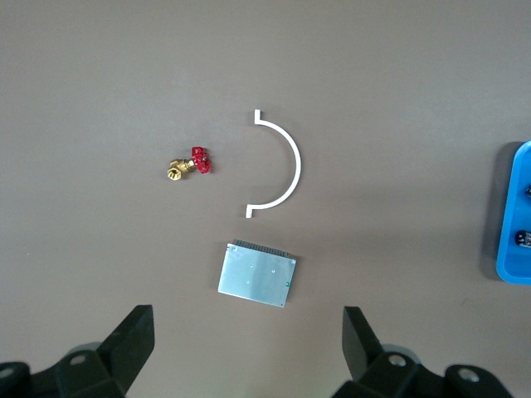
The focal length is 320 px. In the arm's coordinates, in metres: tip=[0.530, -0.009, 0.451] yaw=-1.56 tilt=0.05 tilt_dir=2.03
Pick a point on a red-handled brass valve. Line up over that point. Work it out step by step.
Red-handled brass valve: at (200, 161)
Going straight down, the gripper lands at: (274, 208)
Error right in the picture: about -0.127 m
Error up in the picture: about 0.092 m
Picture right, in the arm's axes = (cos(yaw), sin(yaw)) = (cos(-1.56), sin(-1.56)) = (0.011, -1.000)
Picture up, in the arm's axes = (-sin(yaw), cos(yaw)) = (1.000, 0.011)
Move = error right * picture right + error up * picture up = -0.127 * (0.011, -1.000) + 0.092 * (1.000, 0.011) = (0.091, 0.128) m
Target = tip + move = (0.530, -0.009) + (0.091, 0.128) = (0.621, 0.119) m
Length of the move = sqrt(0.091^2 + 0.128^2) = 0.157 m
Lined up before moving (within 0.02 m)? 0.157 >= 0.02, so no
